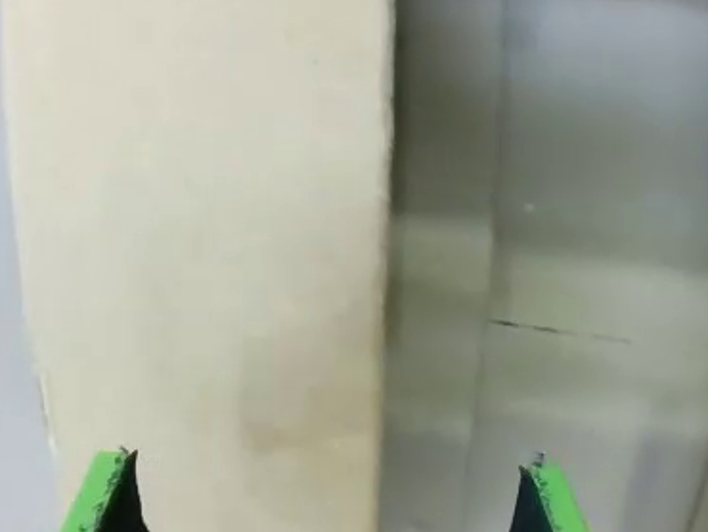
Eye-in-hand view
closest to cam between point (580,265) and point (188,232)?
Answer:
The closer one is point (188,232).
How far from the camera would you say the bare box floor at pixel (580,297) is? Roughly is fine.
Answer:
Maybe 0.24m.
What distance is point (496,251) from the camera at? Roughly is fine.
Answer:
Point (496,251) sits about 0.24m away.
Point (475,500) and point (345,255): which one is nearer to the camera?
Answer:
Point (345,255) is the nearer one.
